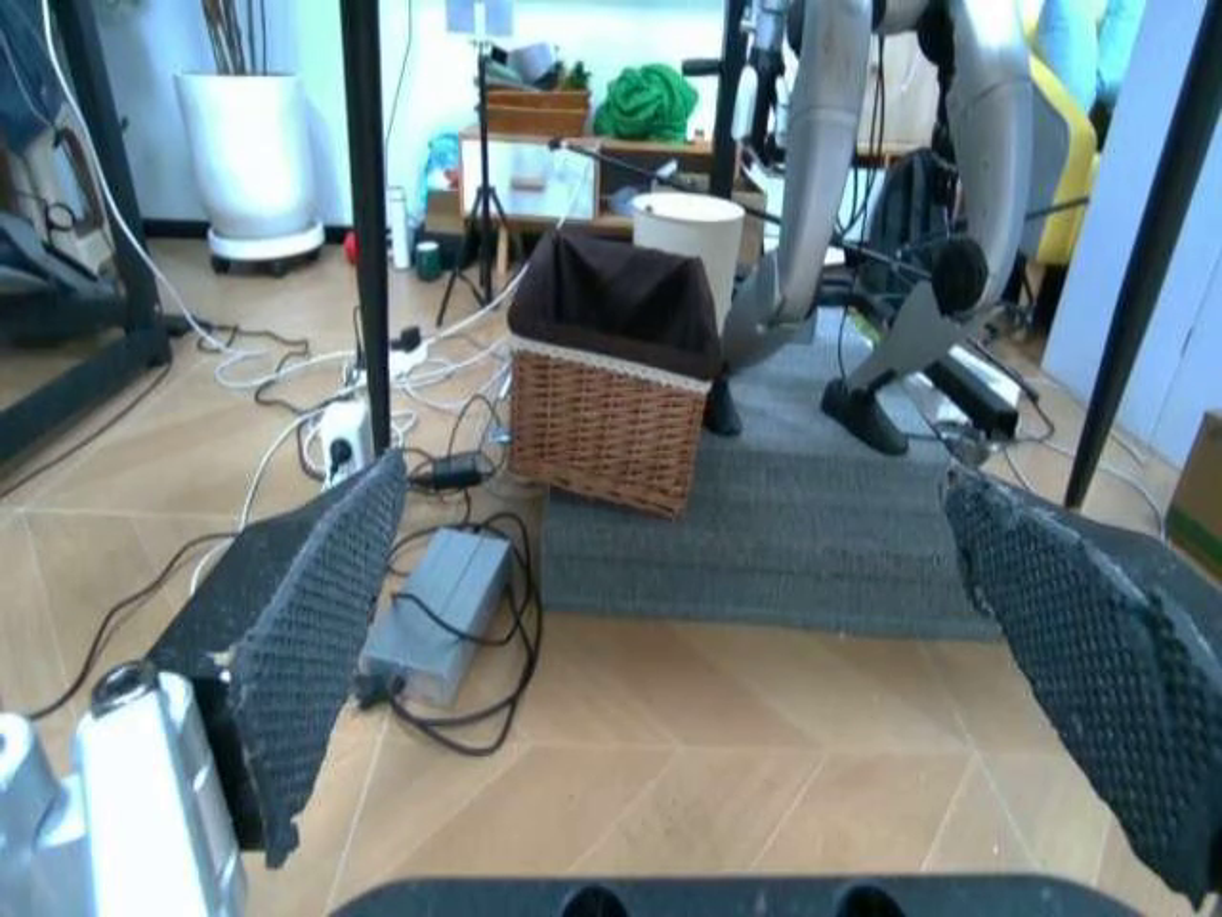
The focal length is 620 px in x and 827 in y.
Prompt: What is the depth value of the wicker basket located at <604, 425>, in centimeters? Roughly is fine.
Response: ~95 centimeters

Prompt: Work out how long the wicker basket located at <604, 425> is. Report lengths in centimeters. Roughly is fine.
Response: ~29 centimeters

